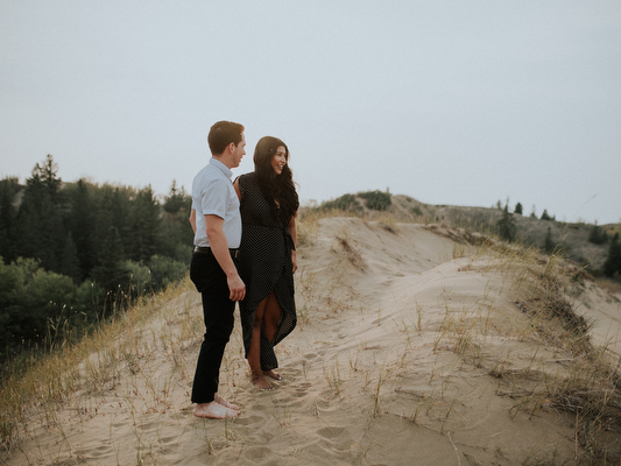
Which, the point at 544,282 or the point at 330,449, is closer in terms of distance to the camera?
the point at 330,449

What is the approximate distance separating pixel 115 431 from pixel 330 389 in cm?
167

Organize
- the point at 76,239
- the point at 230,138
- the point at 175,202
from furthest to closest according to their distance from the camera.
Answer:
the point at 175,202
the point at 76,239
the point at 230,138

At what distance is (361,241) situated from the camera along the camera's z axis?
32.8 ft

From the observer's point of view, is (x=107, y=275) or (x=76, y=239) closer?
(x=107, y=275)

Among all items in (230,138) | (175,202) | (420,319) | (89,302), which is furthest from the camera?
(175,202)

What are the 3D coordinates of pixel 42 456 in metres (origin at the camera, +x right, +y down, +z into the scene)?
(-1.85, 1.54, 2.65)

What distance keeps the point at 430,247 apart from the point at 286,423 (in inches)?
428

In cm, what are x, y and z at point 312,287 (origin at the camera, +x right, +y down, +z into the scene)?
(5, 94, 651)

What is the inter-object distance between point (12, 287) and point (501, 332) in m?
39.5

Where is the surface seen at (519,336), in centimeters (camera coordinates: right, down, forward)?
(197, 97, 348)

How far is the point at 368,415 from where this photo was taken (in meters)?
2.57

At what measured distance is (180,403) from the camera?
10.7 feet

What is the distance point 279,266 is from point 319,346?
1.80 metres

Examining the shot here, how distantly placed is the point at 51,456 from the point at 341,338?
3.03 m

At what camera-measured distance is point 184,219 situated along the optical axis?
2515 inches

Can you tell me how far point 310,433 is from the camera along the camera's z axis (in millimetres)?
2516

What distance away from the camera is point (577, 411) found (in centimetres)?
244

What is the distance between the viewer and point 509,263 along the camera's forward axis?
5.77 m

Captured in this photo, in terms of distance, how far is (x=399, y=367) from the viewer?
121 inches

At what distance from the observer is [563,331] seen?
13.4 ft

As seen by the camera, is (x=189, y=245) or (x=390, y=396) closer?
(x=390, y=396)

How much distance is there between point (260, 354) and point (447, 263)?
16.6 ft
